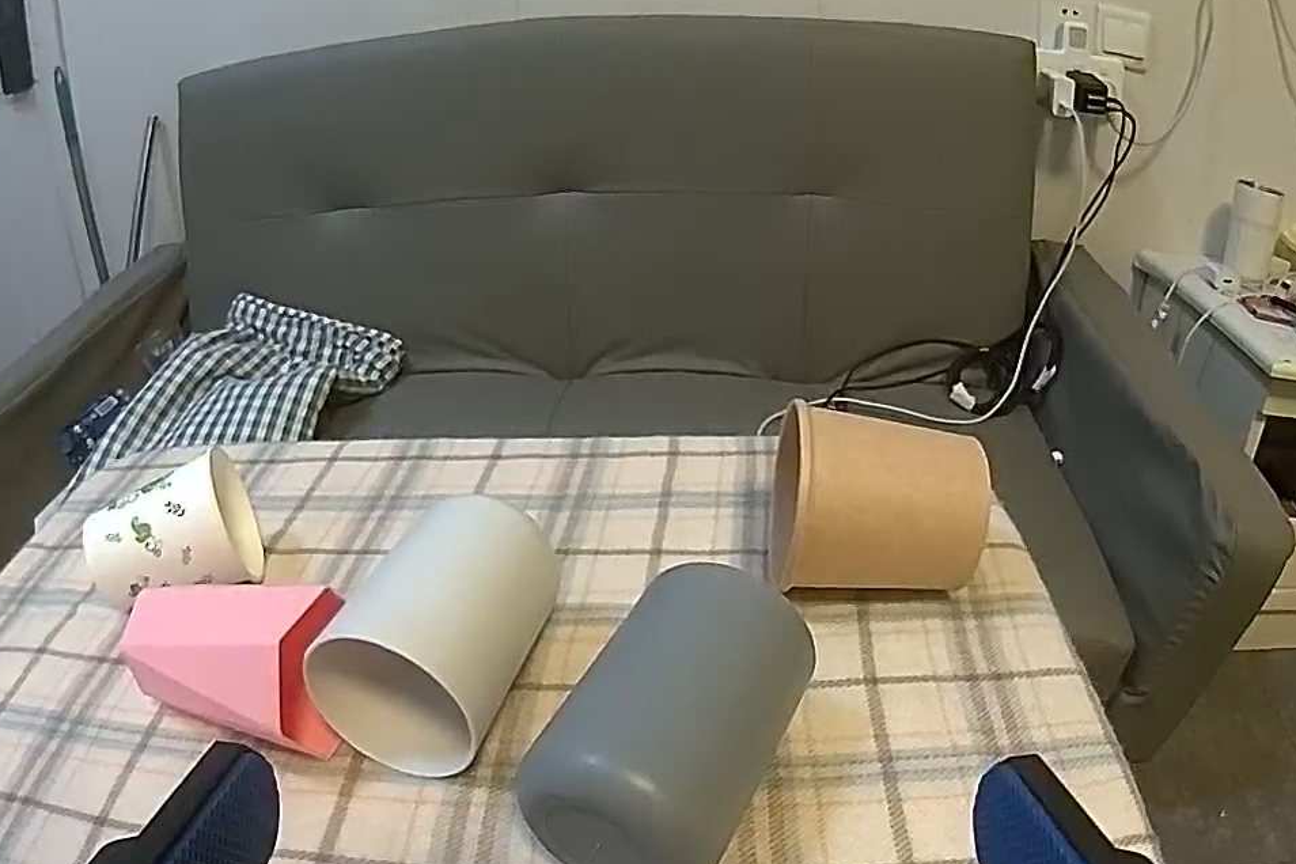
<question>From the camera's view, to reach the dark grey cylindrical cup at (641, 779), which way must the plaid cloth at (249, 381) travel horizontally?</question>
<answer>Right</answer>
<question>To get the white cup at (429, 639) over to the brown paper cup at (875, 503), would it have to go right or left in the image?</question>
<answer>Right</answer>
<question>Is the white cup at (429, 639) narrow enough for a parallel gripper with a 54 millimetres stroke? True or false?</question>
<answer>False</answer>
<question>Does the brown paper cup at (875, 503) need to move down or up in the image so that it reaches the dark grey cylindrical cup at (641, 779)?</question>
<answer>Down</answer>
<question>Given a maximum jaw aperture of 30 millimetres, is the brown paper cup at (875, 503) narrow enough to be grasped between the jaws? True or false?</question>
<answer>False</answer>
<question>With the plaid cloth at (249, 381) as the destination, does the white cup at (429, 639) travel closer to the camera or farther from the camera?</question>
<answer>Farther</answer>
<question>If a person carried the plaid cloth at (249, 381) to the brown paper cup at (875, 503), would they be moving it farther from the camera or closer to the camera?</question>
<answer>Closer</answer>
<question>The dark grey cylindrical cup at (641, 779) stays put while the plaid cloth at (249, 381) is moved to it. Is that move closer to the camera or farther from the camera?</question>
<answer>Closer</answer>
